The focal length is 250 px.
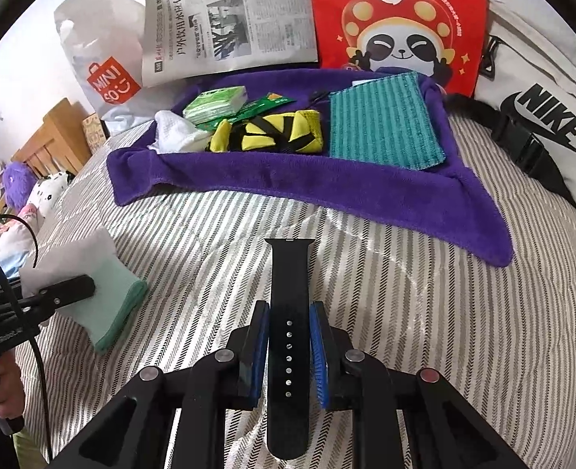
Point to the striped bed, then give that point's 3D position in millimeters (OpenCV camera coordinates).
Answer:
(425, 293), at (85, 36, 133)

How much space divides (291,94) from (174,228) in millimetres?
235

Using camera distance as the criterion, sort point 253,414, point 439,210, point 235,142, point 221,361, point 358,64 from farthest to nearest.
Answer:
1. point 358,64
2. point 235,142
3. point 439,210
4. point 253,414
5. point 221,361

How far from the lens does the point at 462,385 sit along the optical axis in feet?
0.311

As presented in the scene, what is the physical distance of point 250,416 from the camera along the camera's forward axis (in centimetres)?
10.7

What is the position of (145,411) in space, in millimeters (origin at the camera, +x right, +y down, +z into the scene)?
(-40, 48, 46)

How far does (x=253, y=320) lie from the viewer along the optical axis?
3.96 inches

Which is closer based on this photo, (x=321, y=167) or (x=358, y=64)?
(x=321, y=167)

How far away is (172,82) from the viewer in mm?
333

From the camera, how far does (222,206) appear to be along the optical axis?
0.664 feet

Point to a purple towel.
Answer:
(284, 181)

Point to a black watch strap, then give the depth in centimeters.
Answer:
(289,293), 13.1 centimeters

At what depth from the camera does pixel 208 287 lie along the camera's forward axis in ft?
0.525

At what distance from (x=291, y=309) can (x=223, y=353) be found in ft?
0.178

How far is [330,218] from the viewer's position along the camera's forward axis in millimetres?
177

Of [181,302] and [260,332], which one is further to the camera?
[181,302]

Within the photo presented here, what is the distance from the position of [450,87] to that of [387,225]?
0.260m

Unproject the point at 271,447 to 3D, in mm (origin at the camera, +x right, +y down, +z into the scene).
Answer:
(-8, 103, 87)

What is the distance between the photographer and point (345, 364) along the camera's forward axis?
2.91 inches

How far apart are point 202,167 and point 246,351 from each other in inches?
6.35
